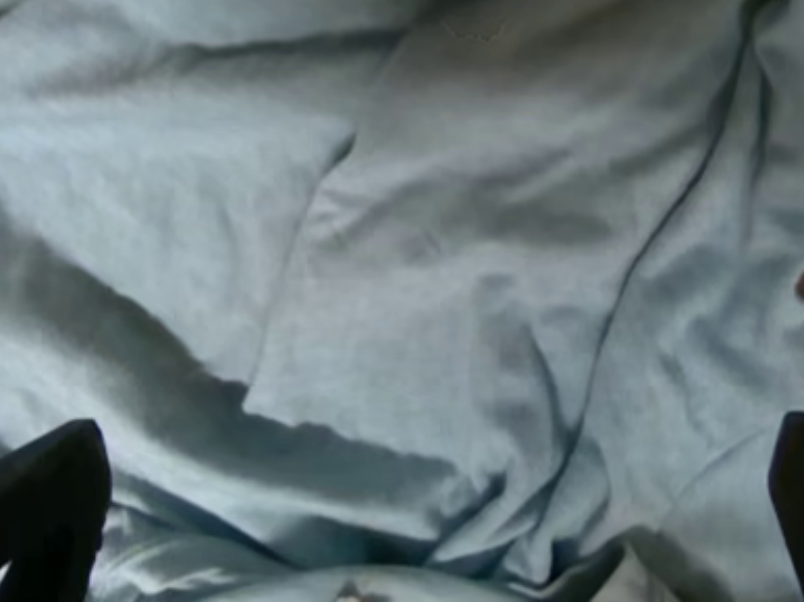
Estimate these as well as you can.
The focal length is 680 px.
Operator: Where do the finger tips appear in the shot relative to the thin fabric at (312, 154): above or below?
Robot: The finger tips appear below the thin fabric at (312, 154) in the shot.
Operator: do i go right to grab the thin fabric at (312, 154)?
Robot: no
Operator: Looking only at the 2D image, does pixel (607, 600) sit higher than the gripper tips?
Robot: No.
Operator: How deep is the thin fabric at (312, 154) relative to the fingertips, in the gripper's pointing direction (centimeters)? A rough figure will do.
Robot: Something like 12 centimeters.
